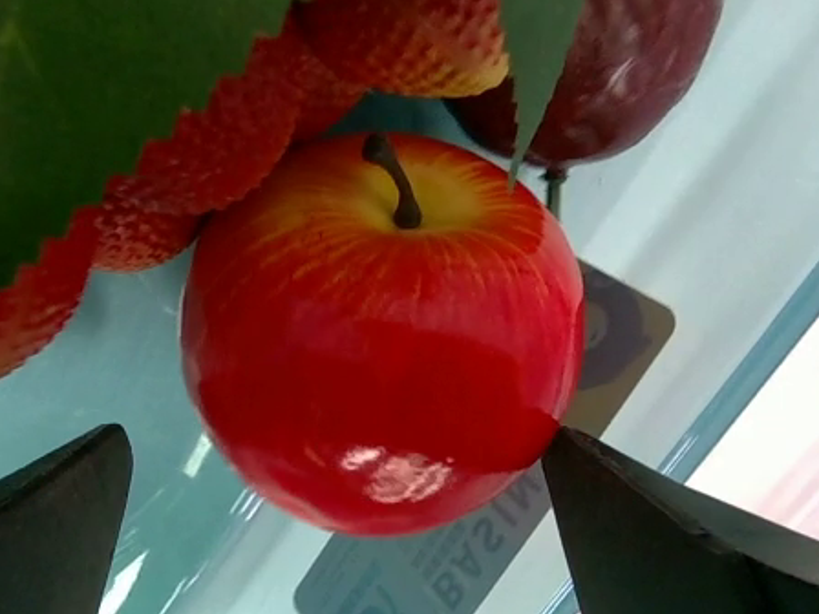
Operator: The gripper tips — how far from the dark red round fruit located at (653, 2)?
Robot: About 102 millimeters straight-line.
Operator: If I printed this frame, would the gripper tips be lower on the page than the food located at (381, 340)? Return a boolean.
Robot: True.
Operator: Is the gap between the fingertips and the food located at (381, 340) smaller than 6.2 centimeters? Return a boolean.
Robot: true
